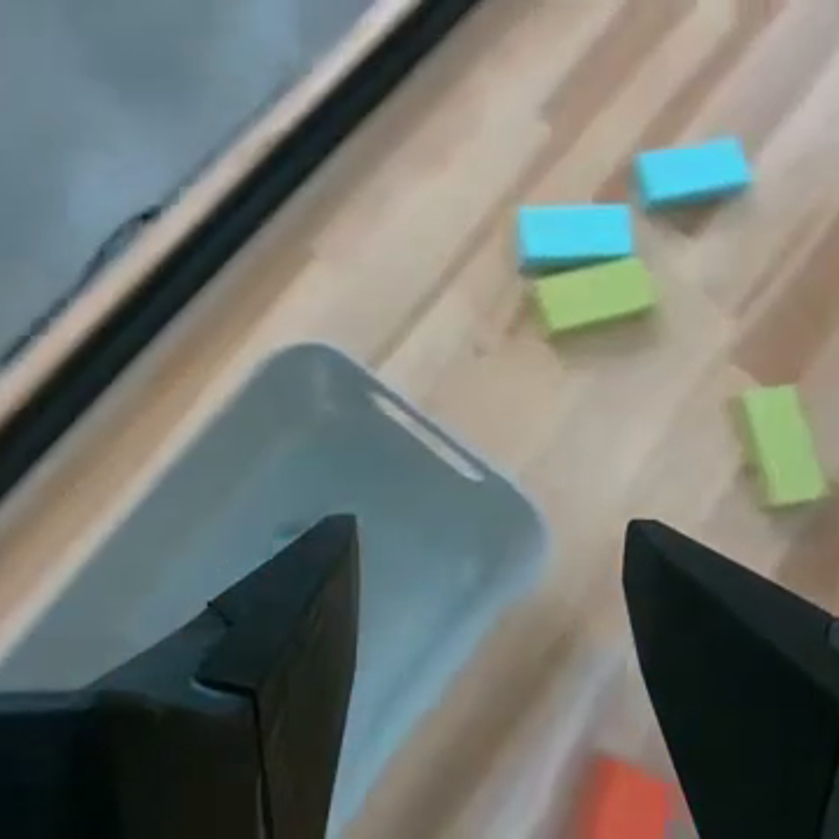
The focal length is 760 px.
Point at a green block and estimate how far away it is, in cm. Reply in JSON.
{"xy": [593, 294], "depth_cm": 39.5}
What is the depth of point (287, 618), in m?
0.07
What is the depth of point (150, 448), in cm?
37.1
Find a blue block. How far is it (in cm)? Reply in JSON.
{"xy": [572, 234], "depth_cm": 40.1}
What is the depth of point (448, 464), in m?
0.33
